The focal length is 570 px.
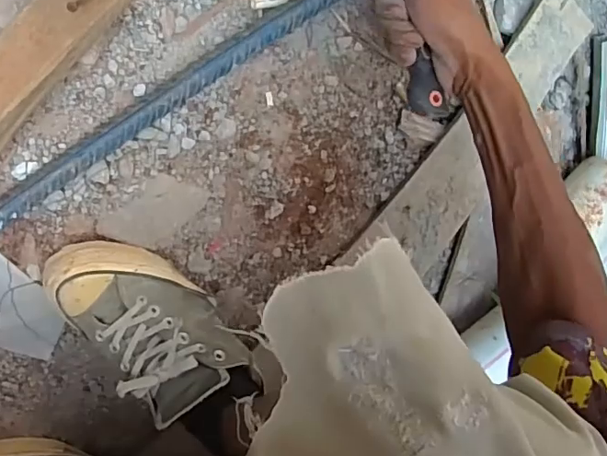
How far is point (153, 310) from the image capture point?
18.99 inches

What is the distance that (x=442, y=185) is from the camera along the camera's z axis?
0.560 metres

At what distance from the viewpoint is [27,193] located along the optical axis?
0.416m

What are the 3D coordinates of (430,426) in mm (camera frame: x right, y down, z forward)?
(43, 60, 167)

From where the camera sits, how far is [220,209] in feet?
1.667

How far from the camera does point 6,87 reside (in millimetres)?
326

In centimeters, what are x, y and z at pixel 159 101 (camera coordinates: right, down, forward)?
(-11.1, -10.1, 43.1)

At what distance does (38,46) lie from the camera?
32.2 centimetres

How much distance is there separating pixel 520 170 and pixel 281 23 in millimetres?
219

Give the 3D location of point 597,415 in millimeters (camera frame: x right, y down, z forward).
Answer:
(155, 88, 246)

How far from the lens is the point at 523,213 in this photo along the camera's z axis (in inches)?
15.10

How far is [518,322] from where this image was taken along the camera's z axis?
385 mm

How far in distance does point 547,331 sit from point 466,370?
230 mm

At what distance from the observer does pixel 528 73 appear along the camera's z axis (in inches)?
21.63
